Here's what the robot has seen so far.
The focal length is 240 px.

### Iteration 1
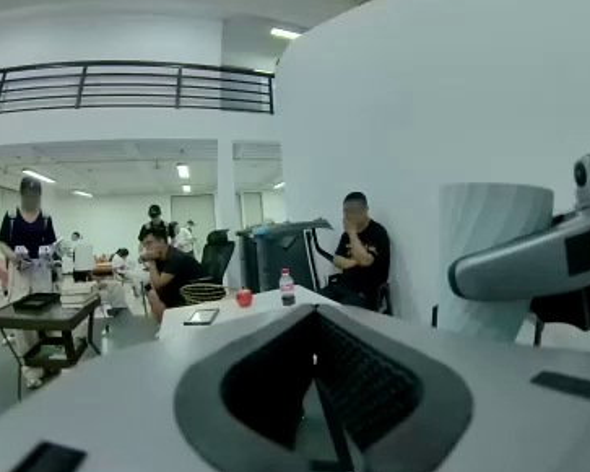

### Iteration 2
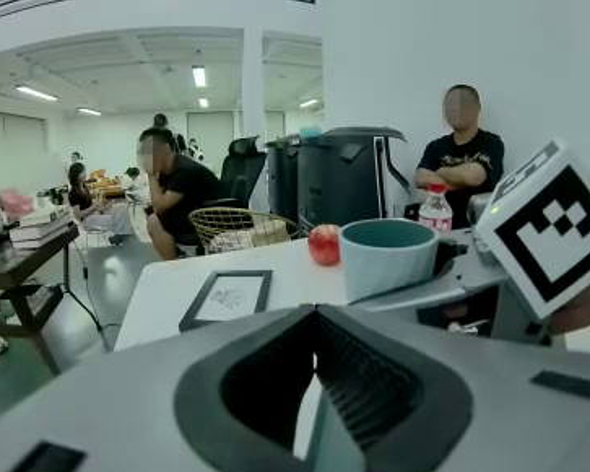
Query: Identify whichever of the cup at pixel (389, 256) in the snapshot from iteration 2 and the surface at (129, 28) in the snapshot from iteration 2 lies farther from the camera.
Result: the surface at (129, 28) in the snapshot from iteration 2
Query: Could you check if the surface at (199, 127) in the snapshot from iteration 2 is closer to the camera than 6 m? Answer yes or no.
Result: yes
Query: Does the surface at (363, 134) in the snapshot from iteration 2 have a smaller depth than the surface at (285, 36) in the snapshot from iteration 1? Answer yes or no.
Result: yes
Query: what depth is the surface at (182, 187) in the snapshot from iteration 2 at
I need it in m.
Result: 1.43 m
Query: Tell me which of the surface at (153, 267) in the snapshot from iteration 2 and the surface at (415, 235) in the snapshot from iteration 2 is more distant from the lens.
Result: the surface at (153, 267) in the snapshot from iteration 2
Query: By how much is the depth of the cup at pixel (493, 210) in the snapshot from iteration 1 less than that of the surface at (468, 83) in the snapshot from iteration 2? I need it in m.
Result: 0.90 m
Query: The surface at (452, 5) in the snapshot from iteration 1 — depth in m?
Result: 0.91 m
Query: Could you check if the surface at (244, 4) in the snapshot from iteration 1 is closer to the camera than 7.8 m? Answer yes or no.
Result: yes
